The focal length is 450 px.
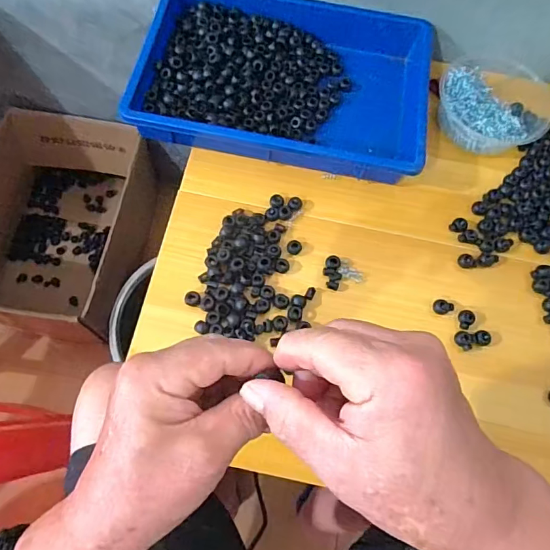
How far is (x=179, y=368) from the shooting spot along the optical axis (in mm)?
220

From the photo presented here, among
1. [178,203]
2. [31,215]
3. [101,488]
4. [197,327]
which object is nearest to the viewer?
[101,488]

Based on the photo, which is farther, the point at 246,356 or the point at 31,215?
the point at 31,215

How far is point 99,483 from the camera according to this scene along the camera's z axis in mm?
210

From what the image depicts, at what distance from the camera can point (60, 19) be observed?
714 mm

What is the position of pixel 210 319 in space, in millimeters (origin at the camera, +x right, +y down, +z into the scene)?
(-72, 49, 494)

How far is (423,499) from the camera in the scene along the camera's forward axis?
186 millimetres

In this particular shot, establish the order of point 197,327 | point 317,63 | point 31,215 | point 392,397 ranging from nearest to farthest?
1. point 392,397
2. point 197,327
3. point 317,63
4. point 31,215

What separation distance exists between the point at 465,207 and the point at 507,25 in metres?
0.24

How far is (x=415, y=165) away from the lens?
52.7cm

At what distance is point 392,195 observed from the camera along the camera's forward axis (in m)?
0.57

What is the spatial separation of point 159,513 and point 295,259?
358mm

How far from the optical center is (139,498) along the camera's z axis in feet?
0.67

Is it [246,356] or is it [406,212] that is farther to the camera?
[406,212]

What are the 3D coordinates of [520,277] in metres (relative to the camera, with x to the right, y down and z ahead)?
(0.287, 0.002, 0.541)

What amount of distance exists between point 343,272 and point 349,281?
0.01 meters

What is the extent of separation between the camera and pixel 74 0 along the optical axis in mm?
676

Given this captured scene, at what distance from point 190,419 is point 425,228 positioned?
0.42 m

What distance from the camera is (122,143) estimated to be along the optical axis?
0.98m

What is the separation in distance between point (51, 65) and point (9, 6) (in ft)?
0.40

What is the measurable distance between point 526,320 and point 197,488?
452mm

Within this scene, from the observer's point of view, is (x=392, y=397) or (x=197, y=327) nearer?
(x=392, y=397)

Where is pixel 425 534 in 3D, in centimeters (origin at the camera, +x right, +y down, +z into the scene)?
(6.2, 10.8, 19.1)
